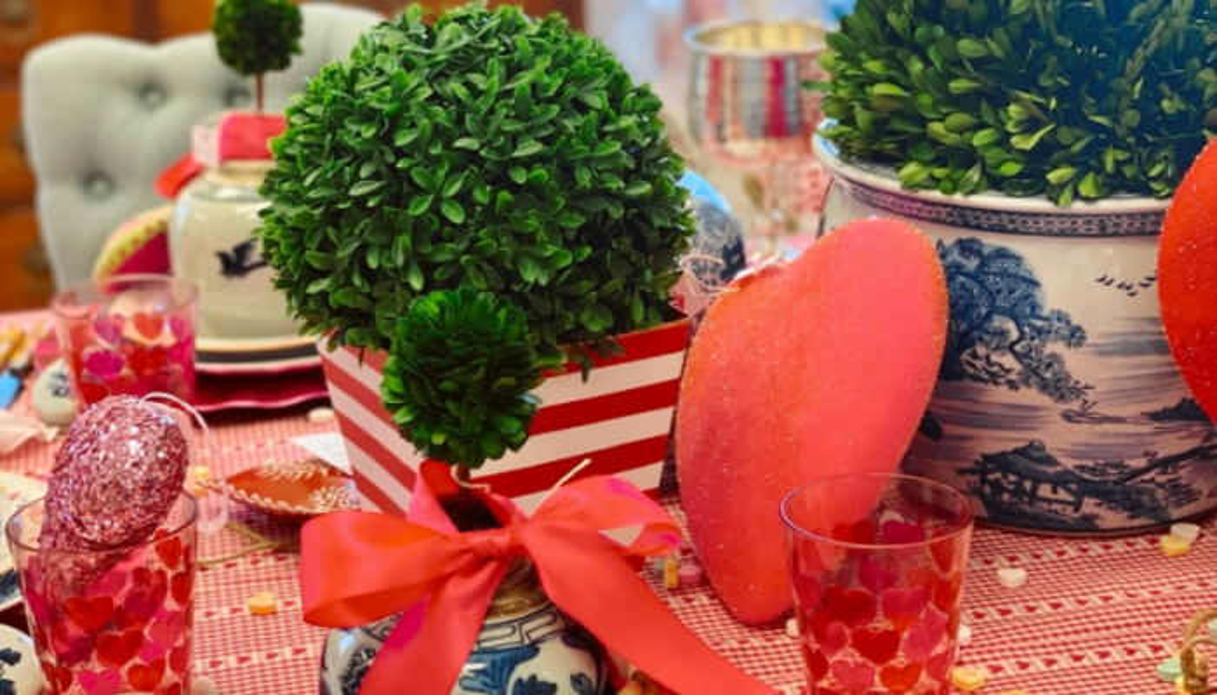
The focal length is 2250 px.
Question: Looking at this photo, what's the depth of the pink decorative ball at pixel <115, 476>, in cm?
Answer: 104.3 cm.

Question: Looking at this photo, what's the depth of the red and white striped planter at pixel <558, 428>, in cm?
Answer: 115.8 cm.

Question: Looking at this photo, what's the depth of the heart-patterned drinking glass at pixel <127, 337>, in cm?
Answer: 139.6 cm.

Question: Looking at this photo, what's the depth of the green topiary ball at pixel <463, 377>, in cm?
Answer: 95.5 cm.

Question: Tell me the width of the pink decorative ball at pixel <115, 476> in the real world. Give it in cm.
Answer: 5.8 cm.

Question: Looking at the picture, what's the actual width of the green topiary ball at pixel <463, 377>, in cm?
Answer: 7.6 cm.

